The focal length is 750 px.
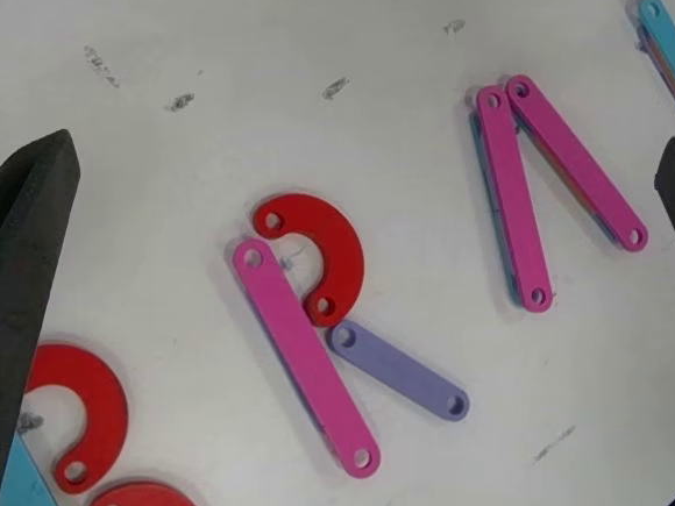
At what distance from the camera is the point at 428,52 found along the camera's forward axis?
430 millimetres

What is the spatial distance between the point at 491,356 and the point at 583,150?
13.4 cm

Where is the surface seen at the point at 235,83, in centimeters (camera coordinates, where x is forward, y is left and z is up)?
(38.6, 5.3, 8.9)

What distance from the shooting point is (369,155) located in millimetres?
410

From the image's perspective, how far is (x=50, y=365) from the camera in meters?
0.335

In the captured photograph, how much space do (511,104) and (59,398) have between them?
292mm

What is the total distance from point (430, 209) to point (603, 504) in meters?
0.195

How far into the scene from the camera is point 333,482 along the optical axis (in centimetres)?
38.7

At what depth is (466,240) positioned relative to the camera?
0.427 metres

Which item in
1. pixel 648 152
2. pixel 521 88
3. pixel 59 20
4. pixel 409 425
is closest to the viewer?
pixel 59 20

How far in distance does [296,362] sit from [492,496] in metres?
0.137

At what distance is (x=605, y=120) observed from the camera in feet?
1.548

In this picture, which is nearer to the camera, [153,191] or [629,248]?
[153,191]

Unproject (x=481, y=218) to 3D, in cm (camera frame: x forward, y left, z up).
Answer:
(43.2, -8.2, 2.1)

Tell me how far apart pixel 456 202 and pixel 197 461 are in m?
0.195

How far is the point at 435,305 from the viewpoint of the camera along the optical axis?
416 mm

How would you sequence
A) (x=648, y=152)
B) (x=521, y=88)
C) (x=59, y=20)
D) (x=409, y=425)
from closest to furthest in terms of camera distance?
1. (x=59, y=20)
2. (x=409, y=425)
3. (x=521, y=88)
4. (x=648, y=152)

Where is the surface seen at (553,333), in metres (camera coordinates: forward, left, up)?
(0.443, -0.124, -0.045)

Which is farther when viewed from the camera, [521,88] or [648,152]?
[648,152]

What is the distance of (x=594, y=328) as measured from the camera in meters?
0.453

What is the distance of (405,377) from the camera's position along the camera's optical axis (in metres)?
0.398

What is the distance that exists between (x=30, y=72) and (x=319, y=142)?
0.490 feet

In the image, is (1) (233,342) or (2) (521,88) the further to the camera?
(2) (521,88)
